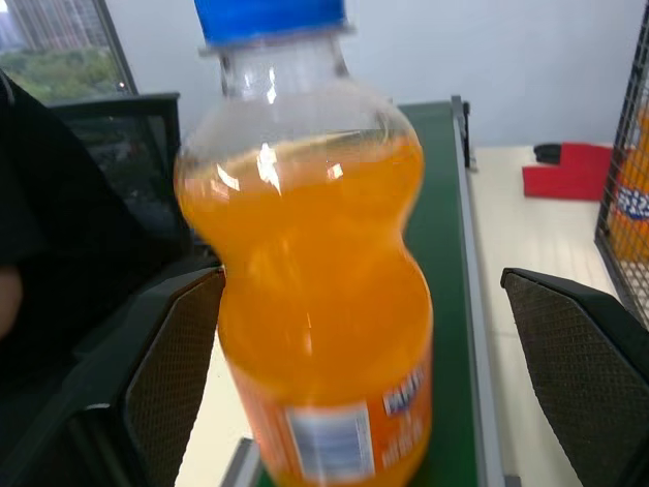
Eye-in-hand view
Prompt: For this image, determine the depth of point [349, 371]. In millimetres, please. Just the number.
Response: 102

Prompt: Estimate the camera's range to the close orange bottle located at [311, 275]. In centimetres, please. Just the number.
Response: 10

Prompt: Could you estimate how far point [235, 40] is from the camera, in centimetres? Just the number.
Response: 8

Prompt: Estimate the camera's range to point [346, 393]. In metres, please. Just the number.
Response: 0.10

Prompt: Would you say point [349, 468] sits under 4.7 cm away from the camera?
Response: No

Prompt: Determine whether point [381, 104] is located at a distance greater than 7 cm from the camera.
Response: Yes

